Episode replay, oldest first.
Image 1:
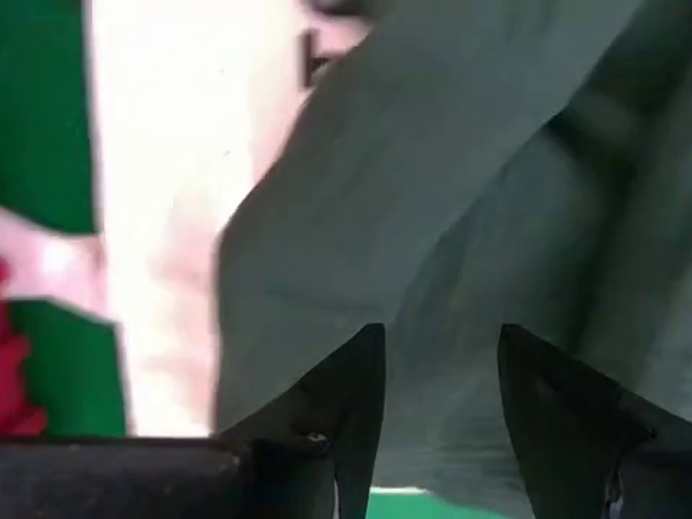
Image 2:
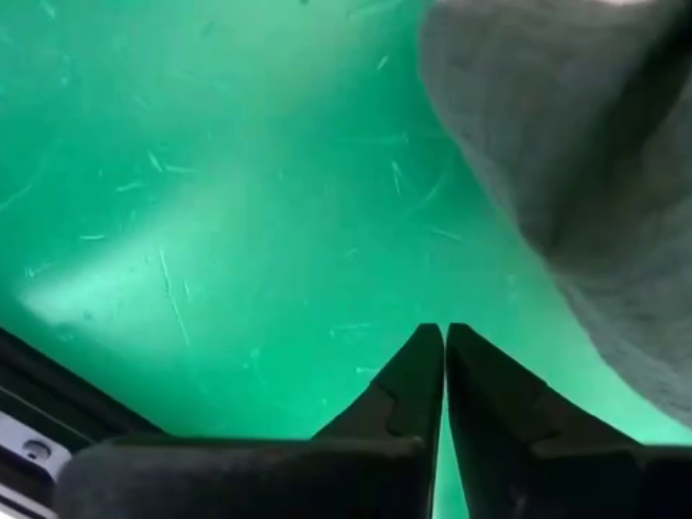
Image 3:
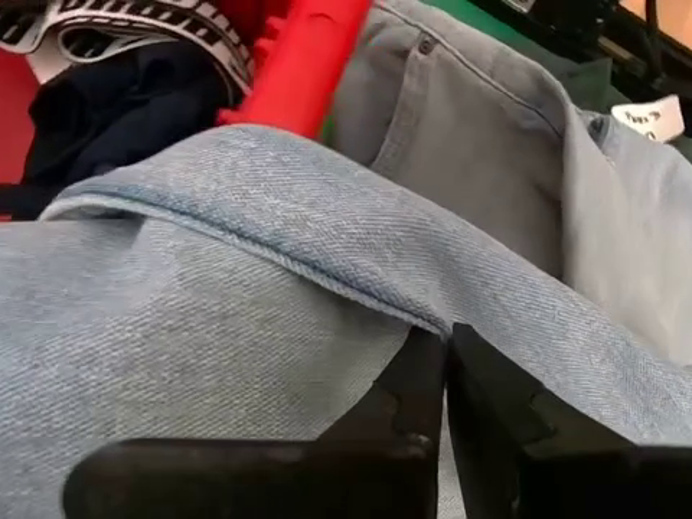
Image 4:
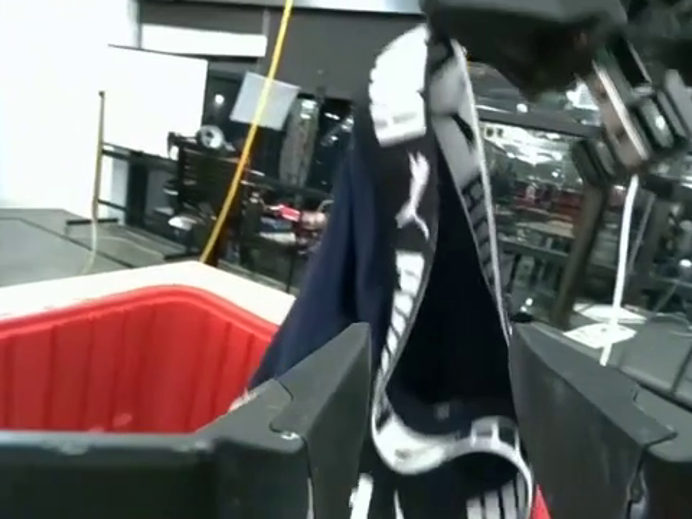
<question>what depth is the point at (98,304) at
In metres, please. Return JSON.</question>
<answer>{"answer_m": 0.442}</answer>
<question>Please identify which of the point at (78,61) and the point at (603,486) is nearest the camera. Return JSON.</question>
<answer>{"answer": "point at (603,486)"}</answer>
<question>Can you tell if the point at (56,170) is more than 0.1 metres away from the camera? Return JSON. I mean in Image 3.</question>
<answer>{"answer": true}</answer>
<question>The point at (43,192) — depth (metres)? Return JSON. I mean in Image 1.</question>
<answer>{"answer_m": 0.193}</answer>
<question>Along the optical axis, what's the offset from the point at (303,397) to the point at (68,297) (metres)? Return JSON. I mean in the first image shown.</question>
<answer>{"answer_m": 0.129}</answer>
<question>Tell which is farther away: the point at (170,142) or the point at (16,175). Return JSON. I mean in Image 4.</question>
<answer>{"answer": "point at (16,175)"}</answer>
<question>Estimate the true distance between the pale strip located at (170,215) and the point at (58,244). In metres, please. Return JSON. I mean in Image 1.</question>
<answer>{"answer_m": 0.050}</answer>
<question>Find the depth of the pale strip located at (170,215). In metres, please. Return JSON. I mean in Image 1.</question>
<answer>{"answer_m": 0.185}</answer>
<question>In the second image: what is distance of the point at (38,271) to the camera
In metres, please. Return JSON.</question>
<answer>{"answer_m": 0.166}</answer>
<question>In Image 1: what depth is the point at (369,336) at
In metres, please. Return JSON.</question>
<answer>{"answer_m": 0.095}</answer>
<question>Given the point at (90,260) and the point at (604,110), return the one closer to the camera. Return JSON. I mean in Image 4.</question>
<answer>{"answer": "point at (604,110)"}</answer>
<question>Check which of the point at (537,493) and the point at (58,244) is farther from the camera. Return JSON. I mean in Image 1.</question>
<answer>{"answer": "point at (58,244)"}</answer>
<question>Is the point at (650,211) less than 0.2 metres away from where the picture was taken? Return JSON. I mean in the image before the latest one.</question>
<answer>{"answer": false}</answer>
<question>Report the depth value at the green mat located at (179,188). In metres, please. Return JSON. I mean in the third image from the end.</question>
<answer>{"answer_m": 0.144}</answer>
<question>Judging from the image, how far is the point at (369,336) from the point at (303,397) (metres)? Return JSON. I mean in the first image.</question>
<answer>{"answer_m": 0.029}</answer>
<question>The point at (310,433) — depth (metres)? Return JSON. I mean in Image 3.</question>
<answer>{"answer_m": 0.110}</answer>
